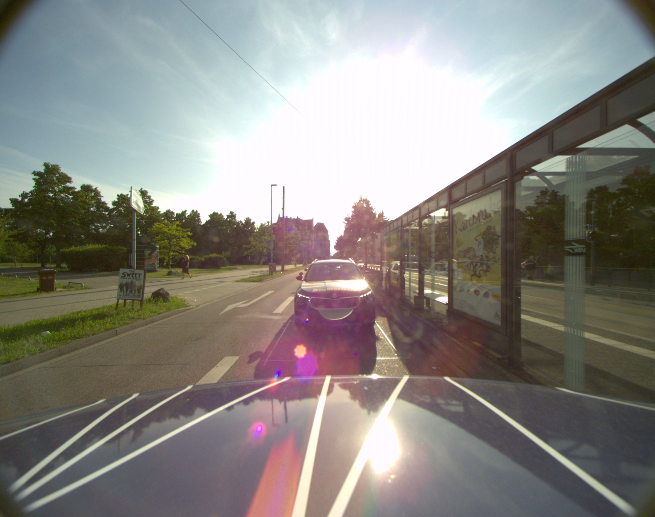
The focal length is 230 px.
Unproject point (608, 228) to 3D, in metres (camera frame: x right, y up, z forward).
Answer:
(23.73, 2.74, 19.54)

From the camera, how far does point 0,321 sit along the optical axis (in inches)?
225

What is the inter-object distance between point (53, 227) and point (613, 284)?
184 ft

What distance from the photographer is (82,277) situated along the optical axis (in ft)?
61.3

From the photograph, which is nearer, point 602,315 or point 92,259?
point 602,315

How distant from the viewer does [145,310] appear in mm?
6812

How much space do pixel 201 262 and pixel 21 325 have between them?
1262 inches

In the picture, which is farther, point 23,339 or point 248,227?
point 248,227

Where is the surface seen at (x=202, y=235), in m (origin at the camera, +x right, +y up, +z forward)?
(-26.95, 5.53, 49.03)

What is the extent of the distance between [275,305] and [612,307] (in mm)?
12424

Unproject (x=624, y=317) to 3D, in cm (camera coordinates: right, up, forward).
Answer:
(882, -169, 686)

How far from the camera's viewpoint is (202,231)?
49.2 m

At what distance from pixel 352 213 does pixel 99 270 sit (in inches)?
1019

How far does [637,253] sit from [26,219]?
211 ft

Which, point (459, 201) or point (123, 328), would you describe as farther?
point (123, 328)

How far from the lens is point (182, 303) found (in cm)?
875

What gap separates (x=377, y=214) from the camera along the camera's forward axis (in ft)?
54.4

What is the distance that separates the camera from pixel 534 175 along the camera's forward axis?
2306 mm

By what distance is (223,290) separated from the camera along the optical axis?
12097mm

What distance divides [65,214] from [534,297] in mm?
47974

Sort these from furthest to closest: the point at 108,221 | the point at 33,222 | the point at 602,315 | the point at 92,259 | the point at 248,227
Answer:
the point at 248,227 → the point at 108,221 → the point at 33,222 → the point at 92,259 → the point at 602,315

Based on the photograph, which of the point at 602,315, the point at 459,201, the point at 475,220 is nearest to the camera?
the point at 475,220

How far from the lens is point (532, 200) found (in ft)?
14.1
